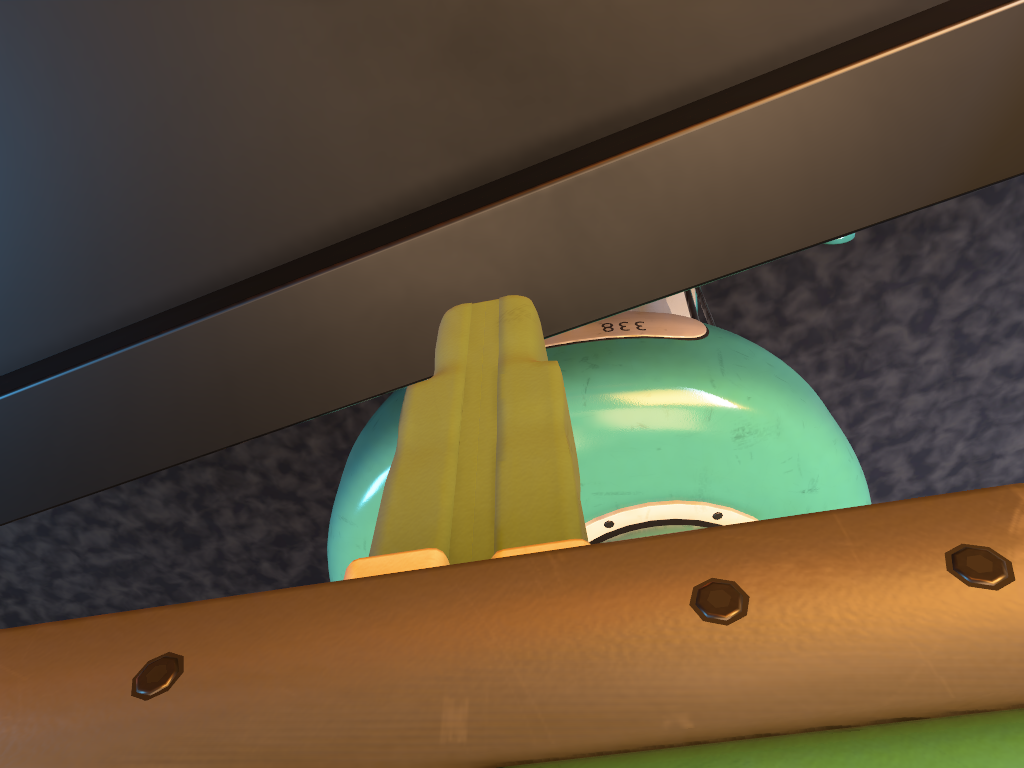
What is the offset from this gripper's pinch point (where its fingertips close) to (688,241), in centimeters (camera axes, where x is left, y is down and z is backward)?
(-6.9, -4.3, -10.5)

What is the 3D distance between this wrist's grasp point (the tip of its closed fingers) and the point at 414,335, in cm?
13.1

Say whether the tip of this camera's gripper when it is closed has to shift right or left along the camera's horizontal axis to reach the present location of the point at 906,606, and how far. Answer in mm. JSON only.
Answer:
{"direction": "right", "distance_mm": 34}

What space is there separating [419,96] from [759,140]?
0.404 ft

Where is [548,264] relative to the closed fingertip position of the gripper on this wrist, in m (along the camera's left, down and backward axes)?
(-0.017, -0.035, -0.110)

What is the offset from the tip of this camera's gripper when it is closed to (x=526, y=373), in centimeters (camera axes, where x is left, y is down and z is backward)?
(-0.6, 0.8, 3.5)

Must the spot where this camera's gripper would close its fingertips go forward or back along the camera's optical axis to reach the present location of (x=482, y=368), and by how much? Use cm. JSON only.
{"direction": "back", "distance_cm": 2.9}

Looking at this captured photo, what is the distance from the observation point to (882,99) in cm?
23.1

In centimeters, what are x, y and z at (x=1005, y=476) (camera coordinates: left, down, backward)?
(-105.3, 19.7, -148.1)

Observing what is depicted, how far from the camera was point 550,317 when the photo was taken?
0.900 ft

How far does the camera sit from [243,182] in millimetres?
275

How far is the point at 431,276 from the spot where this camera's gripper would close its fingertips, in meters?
0.119

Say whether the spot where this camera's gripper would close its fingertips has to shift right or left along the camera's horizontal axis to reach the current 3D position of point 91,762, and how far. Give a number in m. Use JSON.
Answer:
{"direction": "left", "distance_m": 0.031}

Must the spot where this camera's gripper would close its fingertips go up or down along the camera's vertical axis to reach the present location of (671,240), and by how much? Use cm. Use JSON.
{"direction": "up", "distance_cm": 4.3}

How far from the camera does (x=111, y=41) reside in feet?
0.812

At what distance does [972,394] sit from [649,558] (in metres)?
1.581

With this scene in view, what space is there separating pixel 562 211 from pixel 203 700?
216 millimetres

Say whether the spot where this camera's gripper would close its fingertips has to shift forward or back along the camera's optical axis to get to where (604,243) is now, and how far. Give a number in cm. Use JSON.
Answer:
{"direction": "forward", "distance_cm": 10.5}

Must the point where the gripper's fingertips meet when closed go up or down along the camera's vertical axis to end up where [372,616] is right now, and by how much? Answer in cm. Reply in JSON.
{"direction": "down", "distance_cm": 3.1}

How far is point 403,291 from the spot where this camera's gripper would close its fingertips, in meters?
0.124
